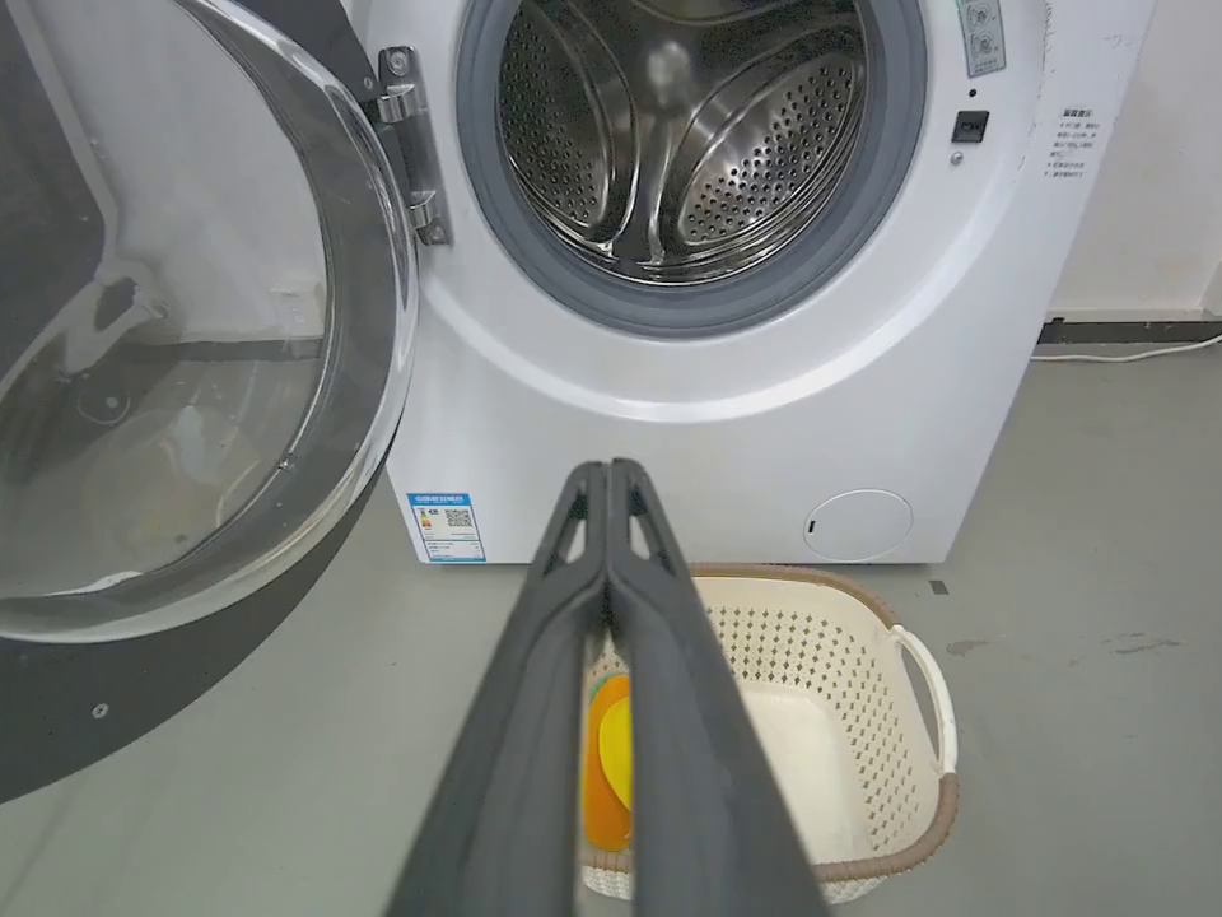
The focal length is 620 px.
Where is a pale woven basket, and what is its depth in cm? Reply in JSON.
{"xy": [817, 641], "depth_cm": 56.7}
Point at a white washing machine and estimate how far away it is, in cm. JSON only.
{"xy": [705, 129], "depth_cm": 77.7}
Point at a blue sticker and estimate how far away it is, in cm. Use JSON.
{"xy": [444, 517], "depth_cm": 68.4}
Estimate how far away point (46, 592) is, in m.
0.235
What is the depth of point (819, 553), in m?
0.693
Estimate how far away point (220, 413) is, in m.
0.322
